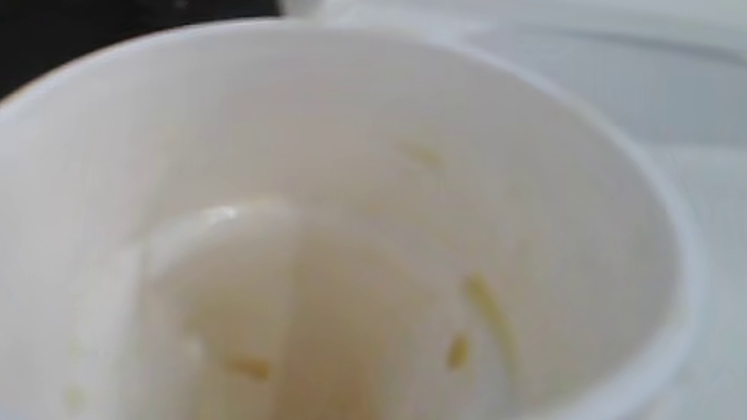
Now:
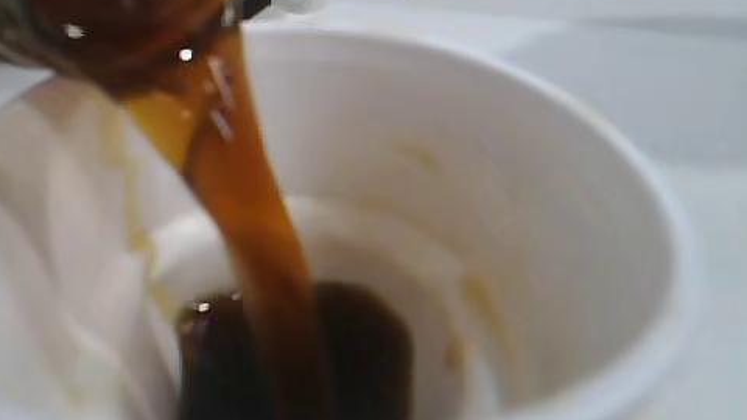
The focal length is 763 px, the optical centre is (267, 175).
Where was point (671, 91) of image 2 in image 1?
[640, 86]
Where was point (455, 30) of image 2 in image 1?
[469, 26]
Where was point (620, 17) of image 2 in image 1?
[611, 30]
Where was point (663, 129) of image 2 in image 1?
[627, 112]
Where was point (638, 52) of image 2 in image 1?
[620, 56]
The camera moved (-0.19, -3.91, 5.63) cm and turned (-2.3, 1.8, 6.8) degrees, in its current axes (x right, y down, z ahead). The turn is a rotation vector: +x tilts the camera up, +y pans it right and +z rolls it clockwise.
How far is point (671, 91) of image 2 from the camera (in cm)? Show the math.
Same point in image 1: (640, 86)
Lens distortion: small
Without the rotation = (640, 86) rotated by (2.3, -1.8, -6.8) degrees = (598, 14)
Disparity in y = 14 - 91 = -77 px
Pixels from centre = 14 - 175 = -161 px
Depth = (focal length × move down - pixels from centre × move ahead) / disparity = (763 × (-3.91) - (-161) × 5.63) / (-77) = (-2983.33 - (-906.43)) / (-77) = -2076.9 / (-77) = 27.0 cm
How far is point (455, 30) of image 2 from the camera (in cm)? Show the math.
Same point in image 1: (469, 26)
Lens distortion: small
Without the rotation = (469, 26) rotated by (2.3, -1.8, -6.8) degrees = (425, -26)
Disparity in y = -26 - 30 = -56 px
Pixels from centre = -26 - 175 = -201 px
Depth = (focal length × move down - pixels from centre × move ahead) / disparity = (763 × (-3.91) - (-201) × 5.63) / (-56) = (-2983.33 - (-1131.63)) / (-56) = -1851.7 / (-56) = 33.1 cm
